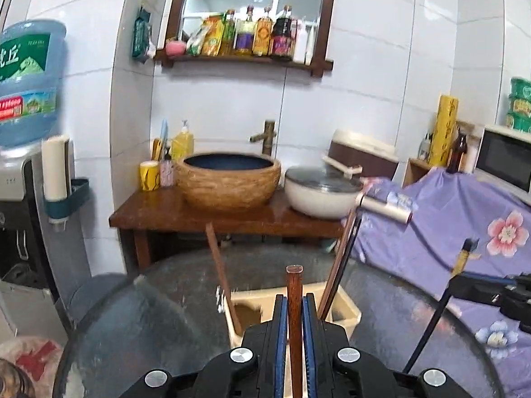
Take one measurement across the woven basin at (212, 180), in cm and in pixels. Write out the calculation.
Physical size ~ 35.0 cm
Edges: (176, 181), (278, 181)
Apparent size = 278 - 176 = 102 px
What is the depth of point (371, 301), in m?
0.577
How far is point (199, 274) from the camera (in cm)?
58.5
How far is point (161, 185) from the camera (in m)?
1.067
